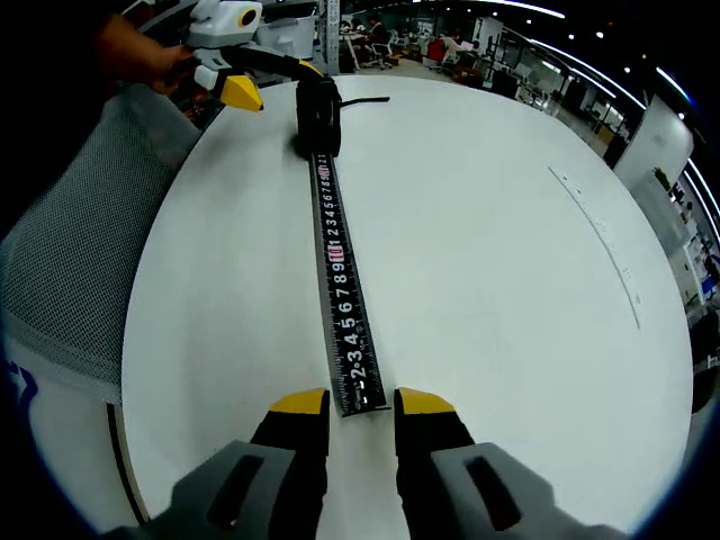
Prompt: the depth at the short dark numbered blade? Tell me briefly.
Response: Maybe 13.1 centimeters.

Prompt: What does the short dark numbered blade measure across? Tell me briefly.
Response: 2.6 centimeters or so.

